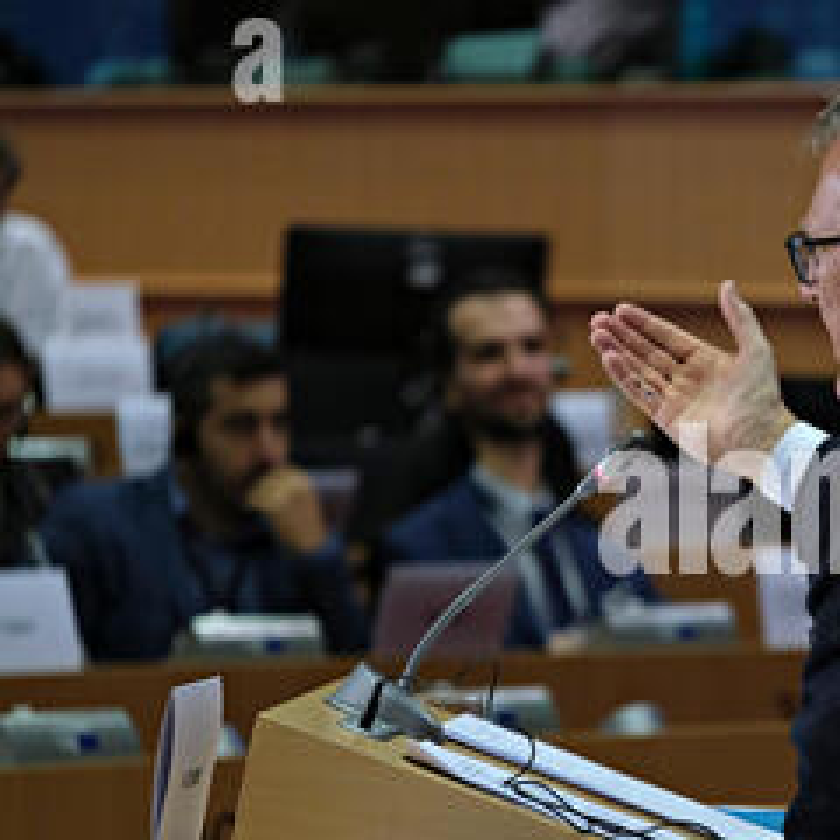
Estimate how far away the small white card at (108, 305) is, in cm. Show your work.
Opposite edges: (63, 308), (142, 308)
True size ≈ 22.9 cm
Apparent size = 142 − 63 = 79 px
Focal length ≈ 5050 px
Distance from the camera = focal length × true size ÷ apparent size = 5050 × 22.9 ÷ 79 = 1463.9 cm
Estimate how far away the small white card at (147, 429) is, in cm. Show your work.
Opposite edges: (144, 393), (144, 475)
True size ≈ 17.8 cm
Apparent size = 475 − 393 = 82 px
Distance from the camera = focal length × true size ÷ apparent size = 5050 × 17.8 ÷ 82 = 1096.2 cm
